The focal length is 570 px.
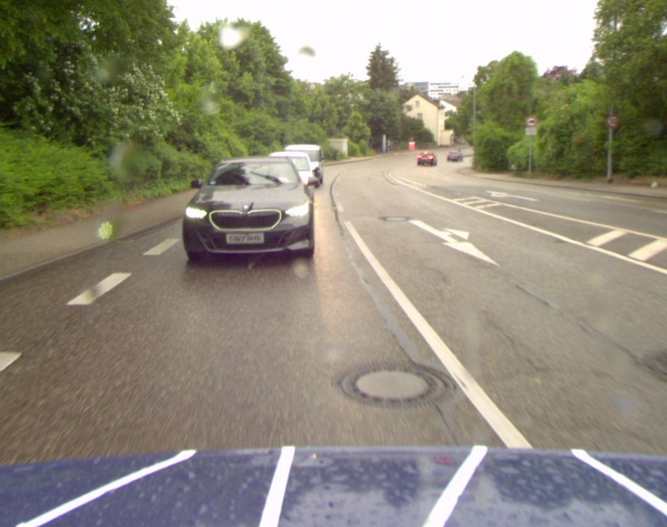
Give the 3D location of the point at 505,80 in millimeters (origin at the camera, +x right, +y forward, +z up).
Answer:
(15129, 50007, 16452)

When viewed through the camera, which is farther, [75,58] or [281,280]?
[75,58]

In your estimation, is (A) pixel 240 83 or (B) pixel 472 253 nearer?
(B) pixel 472 253

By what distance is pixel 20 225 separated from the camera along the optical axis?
9.85 m

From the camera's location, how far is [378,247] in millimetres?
10239

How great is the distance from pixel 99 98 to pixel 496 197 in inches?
555

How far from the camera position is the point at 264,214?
7394 mm

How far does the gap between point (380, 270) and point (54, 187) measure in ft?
23.3

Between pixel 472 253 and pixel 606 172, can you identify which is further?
pixel 606 172

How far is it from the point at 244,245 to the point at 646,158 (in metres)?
22.5

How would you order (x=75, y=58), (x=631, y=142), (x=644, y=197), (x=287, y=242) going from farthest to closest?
(x=631, y=142) → (x=644, y=197) → (x=75, y=58) → (x=287, y=242)

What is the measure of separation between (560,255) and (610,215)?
21.9ft

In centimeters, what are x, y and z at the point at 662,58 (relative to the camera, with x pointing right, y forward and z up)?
(1172, 2042, 740)

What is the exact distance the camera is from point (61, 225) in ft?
36.5

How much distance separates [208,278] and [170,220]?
5.46 m

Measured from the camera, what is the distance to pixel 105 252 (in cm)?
944

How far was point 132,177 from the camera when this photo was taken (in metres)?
14.8

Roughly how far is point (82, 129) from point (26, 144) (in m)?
2.01

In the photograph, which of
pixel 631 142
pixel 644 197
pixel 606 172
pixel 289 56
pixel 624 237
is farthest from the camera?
pixel 289 56

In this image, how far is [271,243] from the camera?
24.6 ft

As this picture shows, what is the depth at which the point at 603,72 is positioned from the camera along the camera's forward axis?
75.5ft

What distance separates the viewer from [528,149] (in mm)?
36219

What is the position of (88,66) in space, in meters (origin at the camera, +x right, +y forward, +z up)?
(-6.73, 14.27, 5.29)
